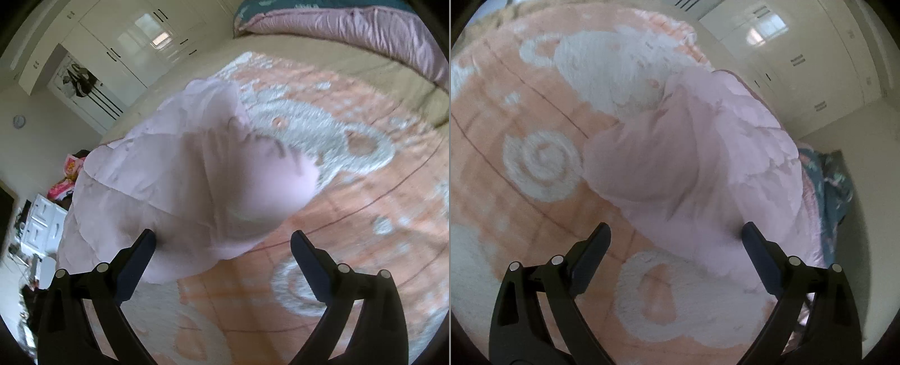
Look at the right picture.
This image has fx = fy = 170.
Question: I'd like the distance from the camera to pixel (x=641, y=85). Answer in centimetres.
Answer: 21.8 centimetres

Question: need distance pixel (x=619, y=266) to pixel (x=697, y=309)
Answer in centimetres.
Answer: 8.6 centimetres

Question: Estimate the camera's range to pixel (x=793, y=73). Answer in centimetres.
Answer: 163.2 centimetres

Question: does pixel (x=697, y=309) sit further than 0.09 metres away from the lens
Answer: yes

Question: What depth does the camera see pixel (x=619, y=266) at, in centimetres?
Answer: 12.8 centimetres

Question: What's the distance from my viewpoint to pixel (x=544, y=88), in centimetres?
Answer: 11.8 centimetres

